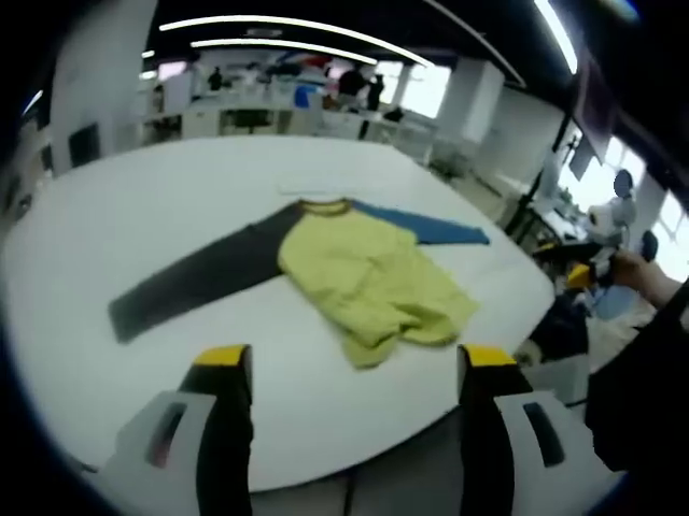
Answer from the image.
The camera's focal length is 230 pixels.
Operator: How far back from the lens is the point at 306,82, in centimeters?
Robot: 427.8 centimeters.
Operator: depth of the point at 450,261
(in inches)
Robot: 19.7 inches.
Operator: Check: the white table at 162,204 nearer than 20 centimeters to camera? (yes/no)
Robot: No.
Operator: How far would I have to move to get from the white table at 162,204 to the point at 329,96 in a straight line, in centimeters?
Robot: 240.1 centimeters.
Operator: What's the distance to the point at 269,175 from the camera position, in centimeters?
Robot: 61.6 centimeters.
